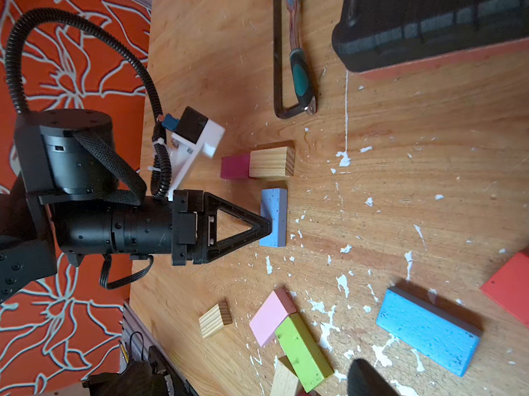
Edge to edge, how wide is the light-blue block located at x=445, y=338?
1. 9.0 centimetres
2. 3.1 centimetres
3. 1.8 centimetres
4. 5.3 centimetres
2

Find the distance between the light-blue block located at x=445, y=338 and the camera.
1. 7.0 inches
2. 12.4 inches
1

